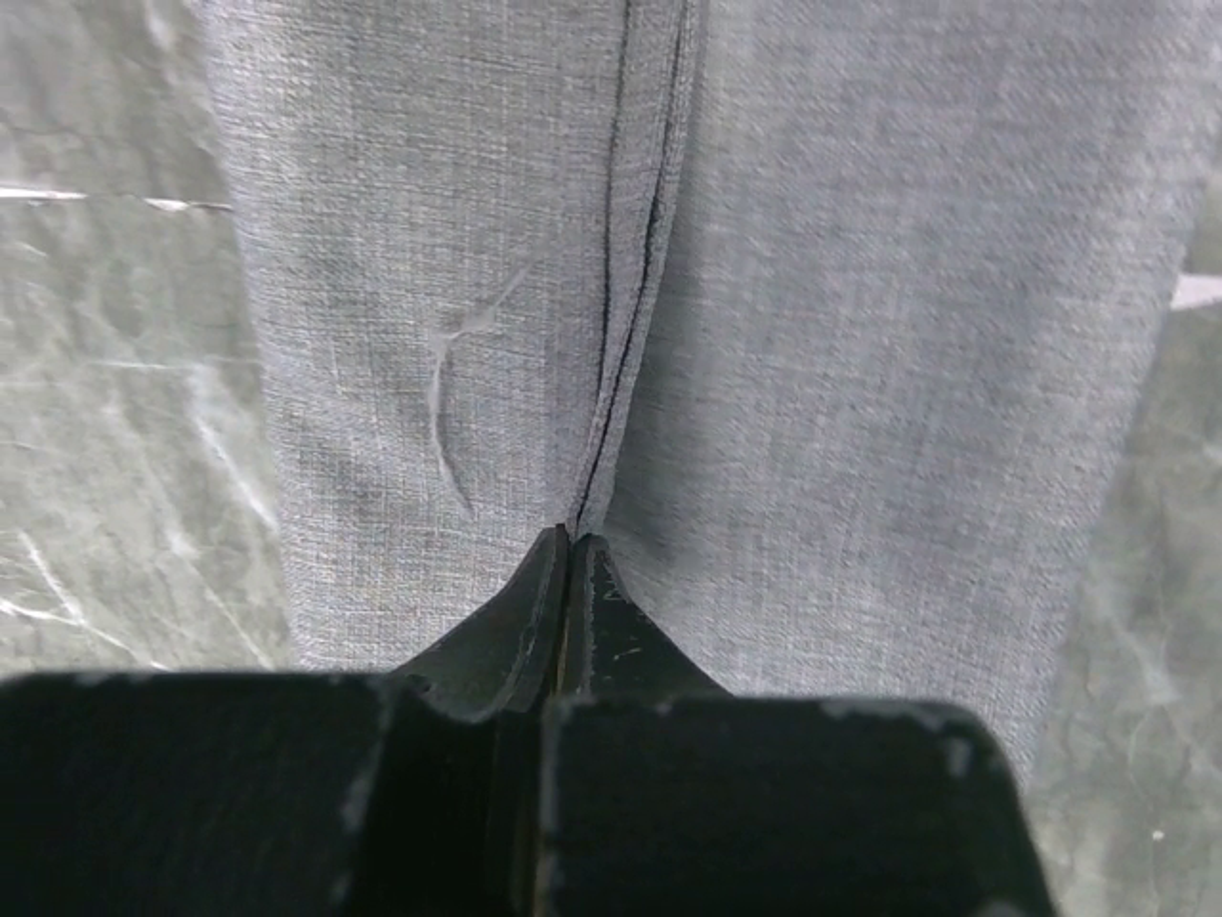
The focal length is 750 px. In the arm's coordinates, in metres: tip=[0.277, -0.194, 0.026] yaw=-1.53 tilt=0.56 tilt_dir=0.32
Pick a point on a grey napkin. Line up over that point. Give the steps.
Grey napkin: pixel (898, 344)
Going straight down, the gripper lands at: (590, 529)
Error right in the image: about 0.057 m
Error up in the image: about 0.042 m
Image right, in the arm's axes = (cos(yaw), sin(yaw)) = (cos(-1.53), sin(-1.53)) = (0.041, -0.999)
Image up, in the arm's axes = (-sin(yaw), cos(yaw)) = (0.999, 0.041)
Move = error right * image right + error up * image up = 0.057 * (0.041, -0.999) + 0.042 * (0.999, 0.041) = (0.044, -0.055) m
New position = tip + move = (0.277, -0.194) + (0.044, -0.055) = (0.321, -0.249) m
Length of the move = sqrt(0.044^2 + (-0.055)^2) = 0.070 m
Lined up to begin with (within 0.02 m)? 0.070 >= 0.02, so no
